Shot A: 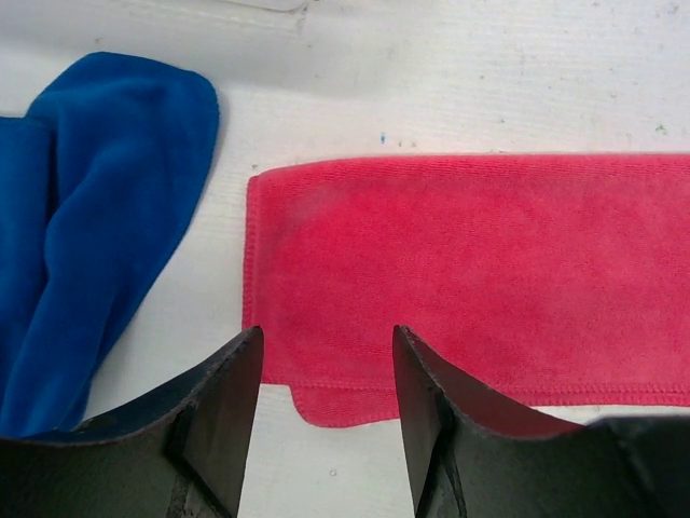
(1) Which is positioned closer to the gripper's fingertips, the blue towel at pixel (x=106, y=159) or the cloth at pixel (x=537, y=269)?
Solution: the cloth
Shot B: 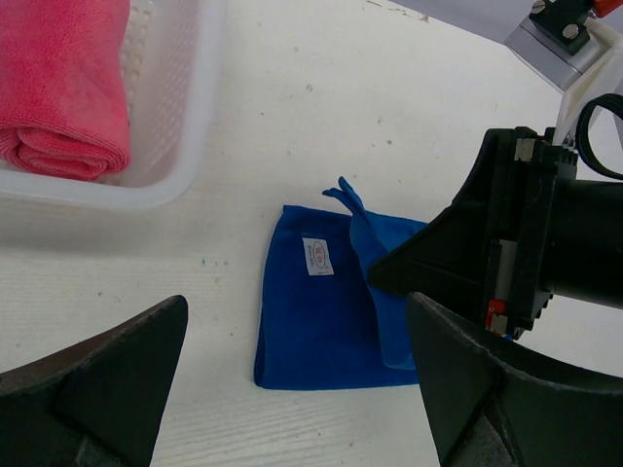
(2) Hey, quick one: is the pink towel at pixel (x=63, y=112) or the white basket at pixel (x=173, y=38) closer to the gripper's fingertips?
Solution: the pink towel
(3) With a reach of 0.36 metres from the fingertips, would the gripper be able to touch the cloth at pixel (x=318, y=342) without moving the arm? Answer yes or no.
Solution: yes
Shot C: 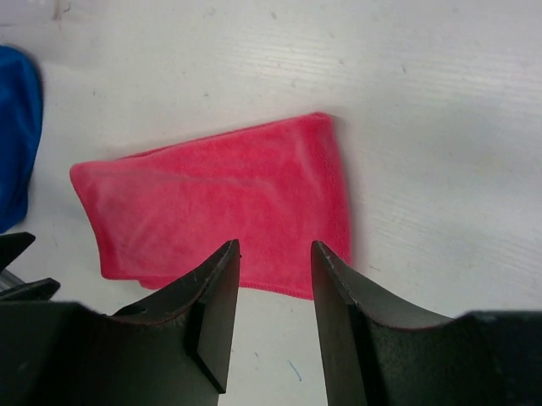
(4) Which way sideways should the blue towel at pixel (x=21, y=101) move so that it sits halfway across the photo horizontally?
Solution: right
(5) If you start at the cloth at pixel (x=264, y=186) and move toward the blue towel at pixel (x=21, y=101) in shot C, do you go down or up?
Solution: up
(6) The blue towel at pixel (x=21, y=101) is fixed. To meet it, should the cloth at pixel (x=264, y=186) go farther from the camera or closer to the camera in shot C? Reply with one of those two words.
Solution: farther
